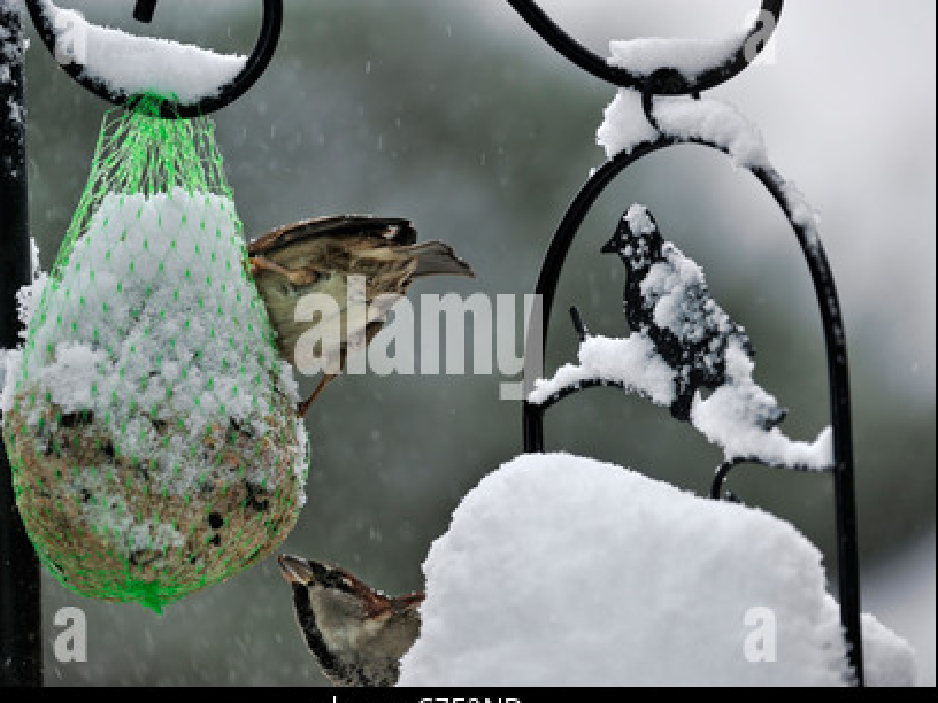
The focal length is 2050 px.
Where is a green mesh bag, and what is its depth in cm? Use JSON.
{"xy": [155, 380], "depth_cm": 91.5}
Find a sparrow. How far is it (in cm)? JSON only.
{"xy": [332, 272], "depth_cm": 94.3}
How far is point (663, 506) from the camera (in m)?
0.849
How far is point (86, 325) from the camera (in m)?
0.919
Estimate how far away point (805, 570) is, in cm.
81.2
